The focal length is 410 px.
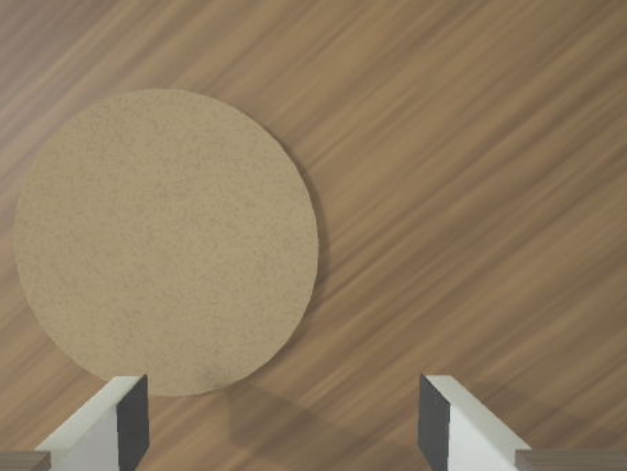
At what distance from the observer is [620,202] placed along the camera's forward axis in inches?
5.63

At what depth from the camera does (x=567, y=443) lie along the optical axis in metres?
0.148

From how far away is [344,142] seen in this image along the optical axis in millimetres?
139

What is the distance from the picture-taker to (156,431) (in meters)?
0.143

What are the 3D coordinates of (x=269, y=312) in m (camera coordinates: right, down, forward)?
(-0.015, 0.026, 0.138)

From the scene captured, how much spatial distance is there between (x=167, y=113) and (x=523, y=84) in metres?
0.114

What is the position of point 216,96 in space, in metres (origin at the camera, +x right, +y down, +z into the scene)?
(-0.032, -0.045, 0.137)

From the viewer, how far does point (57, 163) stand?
0.437 feet

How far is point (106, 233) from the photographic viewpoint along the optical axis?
13.5 cm

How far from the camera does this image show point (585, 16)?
0.139 m

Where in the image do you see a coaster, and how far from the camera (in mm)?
[166, 241], 136 mm

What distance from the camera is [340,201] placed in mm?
140

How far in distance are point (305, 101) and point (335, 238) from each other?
0.151 ft
